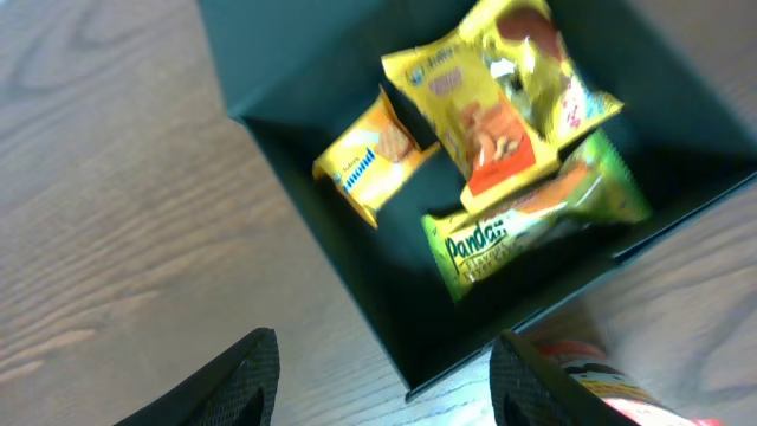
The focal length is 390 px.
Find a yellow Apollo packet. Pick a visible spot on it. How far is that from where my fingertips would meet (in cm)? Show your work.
Where the fingertips would meet: at (377, 349), depth ≈ 9.5 cm
Yellow Apollo packet: at (374, 157), depth ≈ 25.1 cm
Ahead = object depth − fingertip depth = 25.1 − 9.5 = 15.6 cm
Right of the fingertips ≈ -0.4 cm
Down from the fingertips ≈ -7.0 cm
Straight-line distance = √(ahead² + right² + down²) = √(15.6² + (-0.4)² + (-7.0)²) = 17.1 cm
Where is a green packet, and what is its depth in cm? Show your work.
Position in the image: (593, 194)
Opposite edges: (438, 264), (628, 171)
Size in the image = √((628 − 438)² + (264 − 171)²) = 212 px
Physical size ≈ 12.5 cm
Distance = focal length × physical size / size in the image = 390 × 12.5 / 212 = 23.0 cm
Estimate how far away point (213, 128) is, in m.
0.316
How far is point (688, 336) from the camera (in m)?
0.232
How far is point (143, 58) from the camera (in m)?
0.338
